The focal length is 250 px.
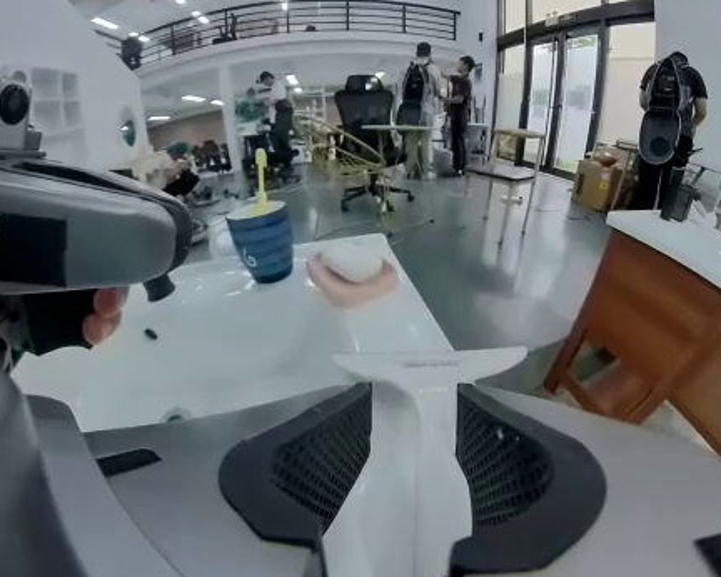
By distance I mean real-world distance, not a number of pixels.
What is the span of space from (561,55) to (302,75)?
4579mm

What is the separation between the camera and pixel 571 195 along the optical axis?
209.7cm

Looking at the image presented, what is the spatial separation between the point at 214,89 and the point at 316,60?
2.043 m

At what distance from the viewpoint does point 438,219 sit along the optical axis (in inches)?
70.95

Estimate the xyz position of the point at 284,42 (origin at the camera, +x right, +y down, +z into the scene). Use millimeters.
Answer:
(-1671, -4591, 3552)

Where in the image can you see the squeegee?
(421, 429)

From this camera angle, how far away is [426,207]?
201.3 cm

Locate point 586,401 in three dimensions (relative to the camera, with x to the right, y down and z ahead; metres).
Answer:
(0.835, 0.460, 0.693)

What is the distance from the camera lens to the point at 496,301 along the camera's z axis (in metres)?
1.027

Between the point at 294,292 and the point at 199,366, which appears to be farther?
the point at 294,292

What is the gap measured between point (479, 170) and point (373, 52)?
460.7cm

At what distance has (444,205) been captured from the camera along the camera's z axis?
79.95 inches

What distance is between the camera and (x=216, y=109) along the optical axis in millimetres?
3942

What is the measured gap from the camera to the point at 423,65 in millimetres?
2065

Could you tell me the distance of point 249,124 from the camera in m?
3.798

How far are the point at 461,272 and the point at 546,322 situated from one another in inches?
19.35

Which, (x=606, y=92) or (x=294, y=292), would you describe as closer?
(x=294, y=292)

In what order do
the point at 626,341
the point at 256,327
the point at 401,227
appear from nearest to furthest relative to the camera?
the point at 256,327, the point at 626,341, the point at 401,227
